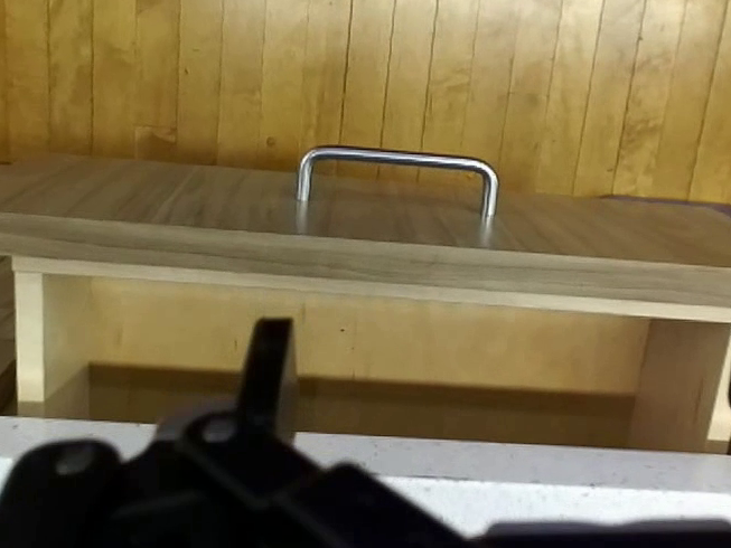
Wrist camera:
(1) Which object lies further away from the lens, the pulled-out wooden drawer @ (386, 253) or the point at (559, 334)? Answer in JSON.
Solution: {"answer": "point at (559, 334)"}
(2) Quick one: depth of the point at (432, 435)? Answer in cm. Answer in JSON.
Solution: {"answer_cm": 51.7}
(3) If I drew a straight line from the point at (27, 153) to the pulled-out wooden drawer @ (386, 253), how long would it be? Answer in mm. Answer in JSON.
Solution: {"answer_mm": 894}
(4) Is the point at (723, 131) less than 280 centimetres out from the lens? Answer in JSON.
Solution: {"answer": true}
